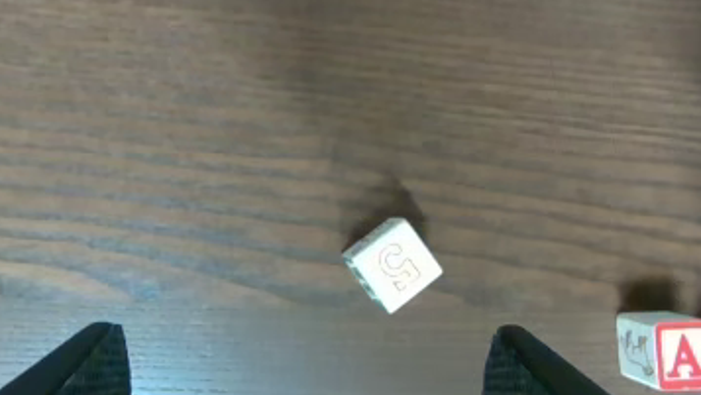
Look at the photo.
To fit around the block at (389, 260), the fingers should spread three centimetres.
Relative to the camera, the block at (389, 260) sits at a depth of twenty-eight centimetres.
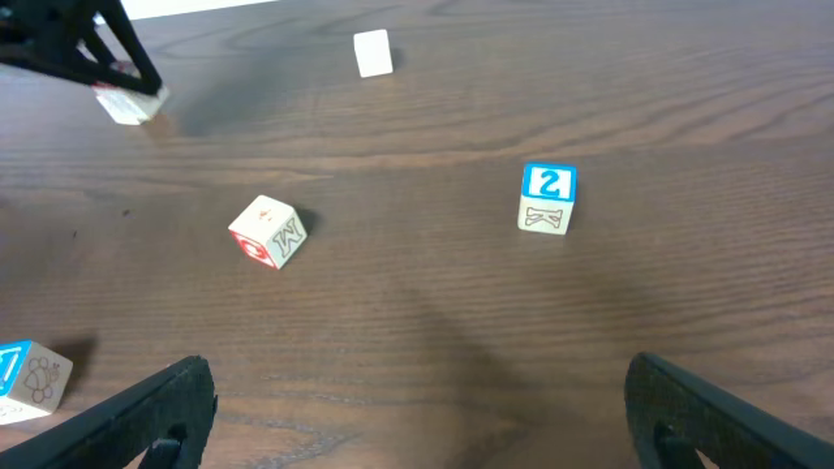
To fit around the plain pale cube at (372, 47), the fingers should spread three centimetres.
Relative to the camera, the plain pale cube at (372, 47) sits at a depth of thirty-nine centimetres.
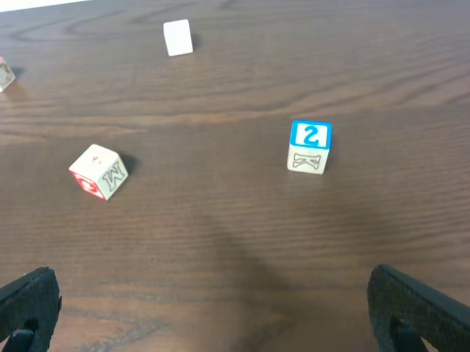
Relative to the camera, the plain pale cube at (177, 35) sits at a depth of thirty-nine centimetres.
